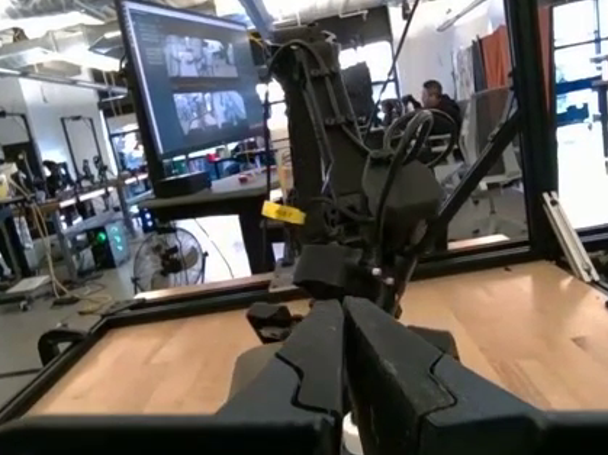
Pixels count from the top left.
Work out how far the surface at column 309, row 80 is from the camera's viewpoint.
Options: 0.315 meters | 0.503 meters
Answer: 0.503 meters
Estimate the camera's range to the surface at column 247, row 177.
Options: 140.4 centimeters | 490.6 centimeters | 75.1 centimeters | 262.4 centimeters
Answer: 140.4 centimeters
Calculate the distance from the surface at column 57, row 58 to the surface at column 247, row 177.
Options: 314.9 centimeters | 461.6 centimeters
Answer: 461.6 centimeters
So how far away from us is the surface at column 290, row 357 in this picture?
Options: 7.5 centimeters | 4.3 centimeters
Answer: 7.5 centimeters
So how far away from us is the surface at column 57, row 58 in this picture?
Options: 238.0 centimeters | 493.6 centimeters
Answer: 493.6 centimeters
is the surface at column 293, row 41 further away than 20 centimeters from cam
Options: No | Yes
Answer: Yes
